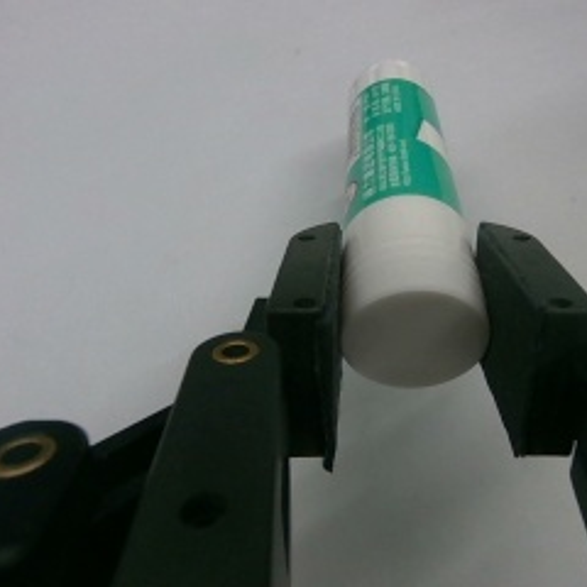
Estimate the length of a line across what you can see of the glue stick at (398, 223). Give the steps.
Physical size: about 2.4 cm
Edge pixels: (346, 223), (465, 223)
Size in pixels = 465 - 346 = 119 px
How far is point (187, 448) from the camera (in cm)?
5.8
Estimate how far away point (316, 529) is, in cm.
12.2
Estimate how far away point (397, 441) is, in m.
0.133
